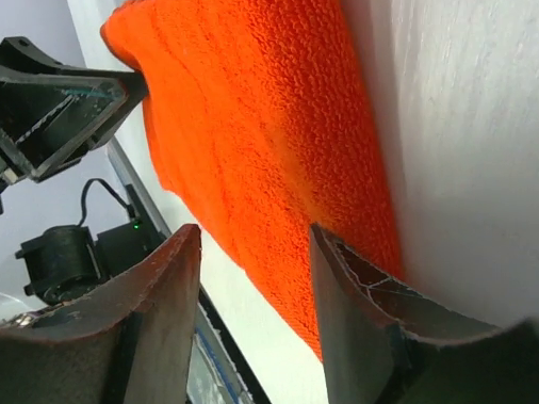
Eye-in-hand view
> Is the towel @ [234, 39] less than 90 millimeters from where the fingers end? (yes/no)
Yes.
